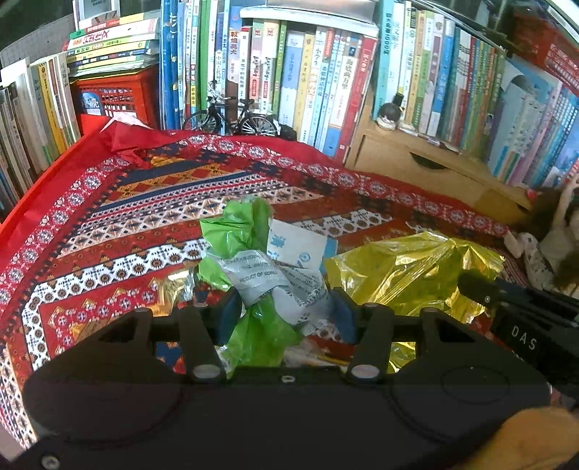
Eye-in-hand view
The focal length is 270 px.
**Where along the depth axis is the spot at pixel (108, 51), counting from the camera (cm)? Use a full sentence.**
The camera is separated from the spot at pixel (108, 51) by 33.9 cm.

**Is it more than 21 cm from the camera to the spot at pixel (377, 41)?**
Yep

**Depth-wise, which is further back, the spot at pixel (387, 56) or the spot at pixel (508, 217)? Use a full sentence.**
Comparing how far the spot at pixel (387, 56) and the spot at pixel (508, 217) are from the camera, the farther is the spot at pixel (508, 217).

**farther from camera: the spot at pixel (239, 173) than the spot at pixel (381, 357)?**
Yep

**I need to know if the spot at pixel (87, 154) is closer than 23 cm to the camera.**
Nope

